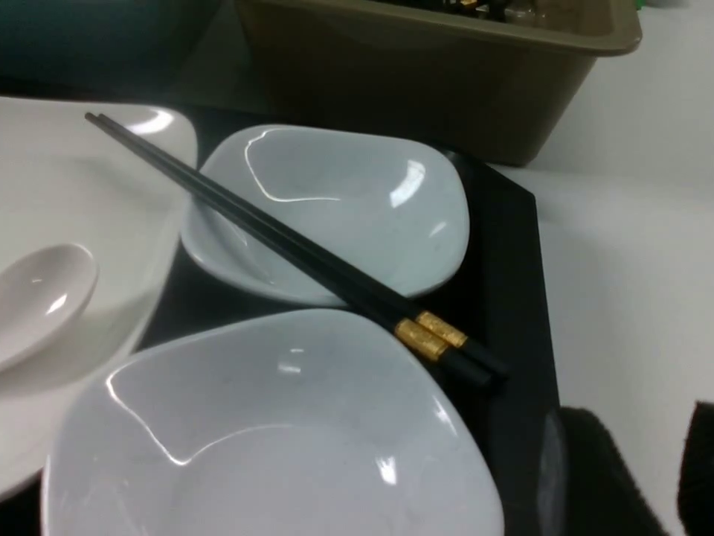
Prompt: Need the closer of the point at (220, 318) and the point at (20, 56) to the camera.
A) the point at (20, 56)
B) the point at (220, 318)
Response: B

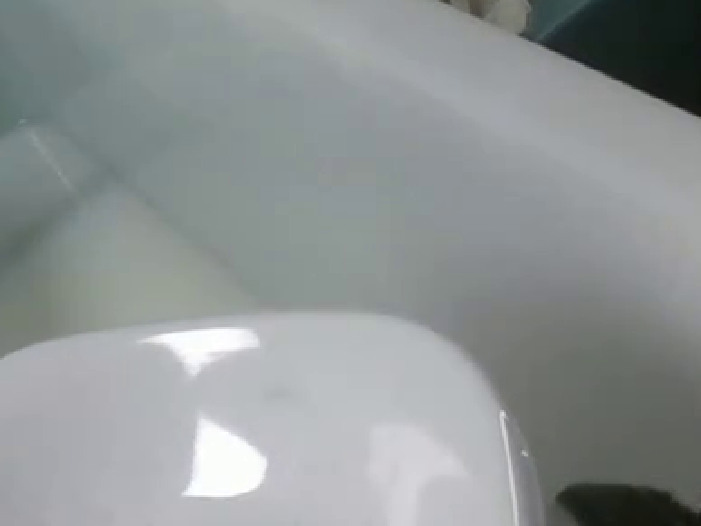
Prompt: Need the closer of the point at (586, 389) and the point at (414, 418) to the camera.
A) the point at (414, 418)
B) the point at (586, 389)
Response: A

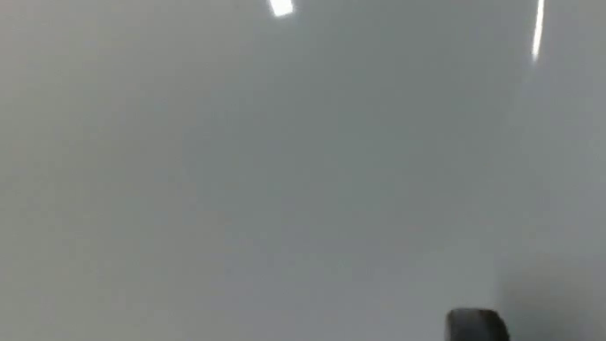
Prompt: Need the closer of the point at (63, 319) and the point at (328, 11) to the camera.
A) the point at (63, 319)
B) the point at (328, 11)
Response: B

